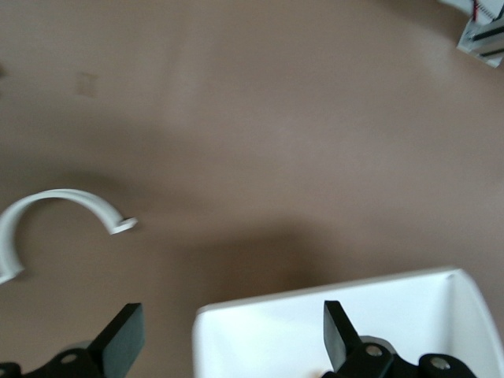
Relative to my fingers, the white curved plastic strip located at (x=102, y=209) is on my left.
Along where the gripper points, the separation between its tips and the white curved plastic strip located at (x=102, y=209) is 26 cm.
